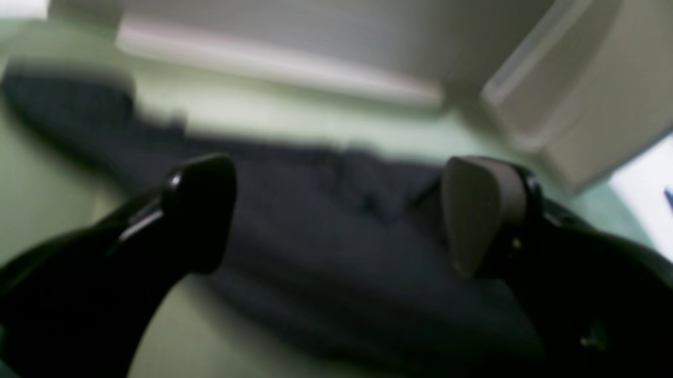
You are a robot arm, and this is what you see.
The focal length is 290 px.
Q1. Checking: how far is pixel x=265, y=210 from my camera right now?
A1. Roughly 30.0 cm

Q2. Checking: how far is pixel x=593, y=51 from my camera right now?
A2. Roughly 44.3 cm

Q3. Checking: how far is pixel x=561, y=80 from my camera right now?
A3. Roughly 48.6 cm

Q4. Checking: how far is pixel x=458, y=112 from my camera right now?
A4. Roughly 51.3 cm

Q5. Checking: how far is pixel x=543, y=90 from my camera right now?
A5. Roughly 51.0 cm

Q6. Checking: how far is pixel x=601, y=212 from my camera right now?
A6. Roughly 45.1 cm

